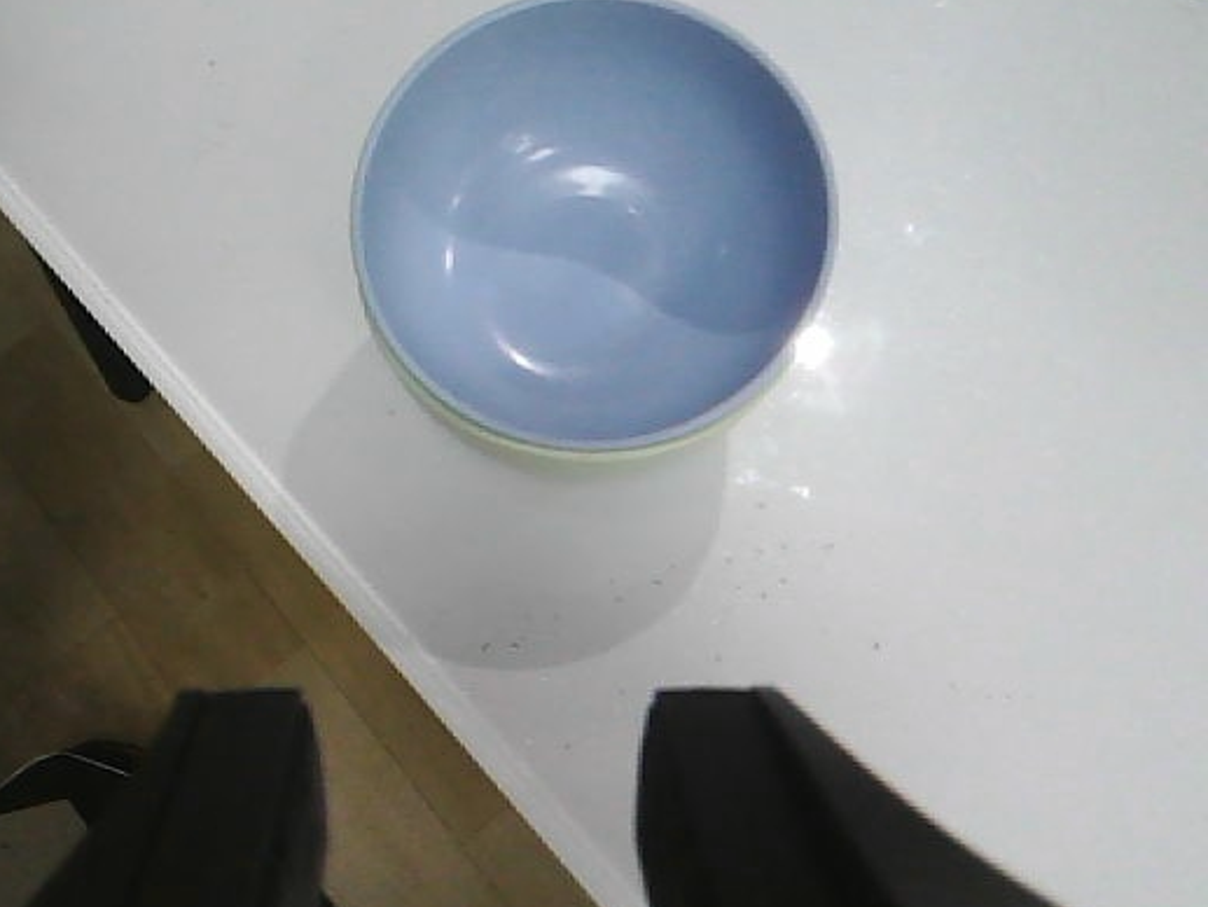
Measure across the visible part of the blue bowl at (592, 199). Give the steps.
Physical span: about 13.3 cm
Opposite edges: (353, 222), (830, 222)
Span in the image = 830 - 353 = 477 px
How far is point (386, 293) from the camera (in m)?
0.34
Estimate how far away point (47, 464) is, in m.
1.26
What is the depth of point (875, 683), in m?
0.34
